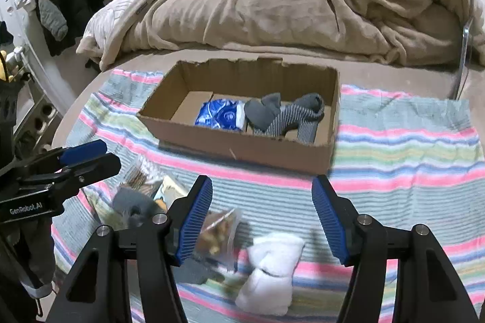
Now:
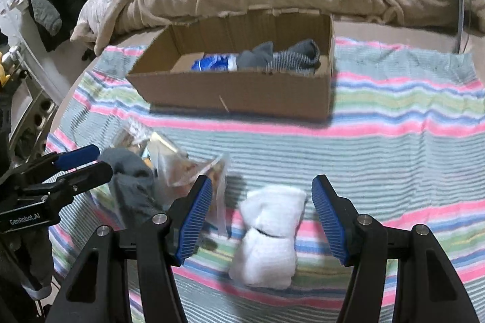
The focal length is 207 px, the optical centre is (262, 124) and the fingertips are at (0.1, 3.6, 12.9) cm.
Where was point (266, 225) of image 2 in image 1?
[269, 267]
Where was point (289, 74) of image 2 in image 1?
[296, 143]
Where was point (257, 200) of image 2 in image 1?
[263, 248]
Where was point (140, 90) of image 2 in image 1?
[149, 128]
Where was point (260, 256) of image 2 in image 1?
[263, 290]
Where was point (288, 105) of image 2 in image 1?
[293, 162]
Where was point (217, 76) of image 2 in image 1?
[229, 134]
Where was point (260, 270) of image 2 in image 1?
[263, 300]
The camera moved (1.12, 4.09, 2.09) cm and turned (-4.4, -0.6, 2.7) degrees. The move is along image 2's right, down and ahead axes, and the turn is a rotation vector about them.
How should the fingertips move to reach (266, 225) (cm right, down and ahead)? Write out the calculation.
Match in image 1: (269, 267)
Lens distortion: too large to triangulate
Depth ~ 14.4 cm
Right of the camera ~ 0.3 cm
Down from the camera ~ 7.7 cm
From the fingertips = (right, down, depth) - fingertips = (0.3, 7.7, 14.4) - (0.1, 3.6, 12.9) = (0.2, 4.1, 1.5) cm
Would closing now pinch that exact spot? no
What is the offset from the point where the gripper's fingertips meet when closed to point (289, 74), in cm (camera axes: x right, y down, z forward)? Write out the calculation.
Match in image 1: (296, 143)
Lens distortion: small
Corrected for the turn = (296, 143) rotated by (4.4, 0.6, -2.7) degrees = (299, 125)
Parallax in y = 125 - 74 = 51 px
Pixels from centre = 125 - 124 = 1 px
Depth = (focal length * move down - pixels from centre * move ahead) / parallax = (207 * 4.09 - 1 * 2.09) / 51 = (846.63 - 2.09) / 51 = 844.54 / 51 = 16.6 cm
Right of the camera ~ 2.3 cm
Down from the camera ~ -4.1 cm
From the fingertips = (right, down, depth) - fingertips = (2.3, -4.1, 16.6) - (0.1, 3.6, 12.9) = (2.2, -7.7, 3.7) cm
Would closing now pinch that exact spot? no
